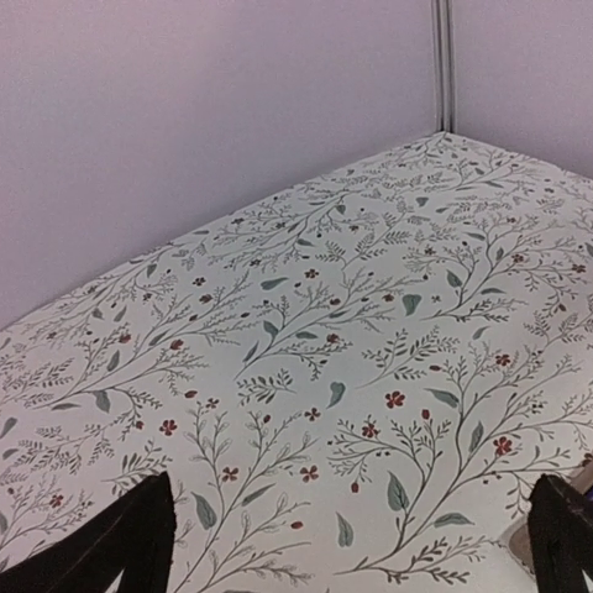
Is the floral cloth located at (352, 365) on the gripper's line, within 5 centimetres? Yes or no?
No

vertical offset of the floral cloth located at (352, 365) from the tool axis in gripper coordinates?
Down 13.2 centimetres

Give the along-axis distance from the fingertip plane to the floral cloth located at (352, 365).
24.6 centimetres

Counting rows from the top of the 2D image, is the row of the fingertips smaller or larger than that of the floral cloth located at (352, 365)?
Larger

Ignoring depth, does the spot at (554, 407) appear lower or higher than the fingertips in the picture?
Higher

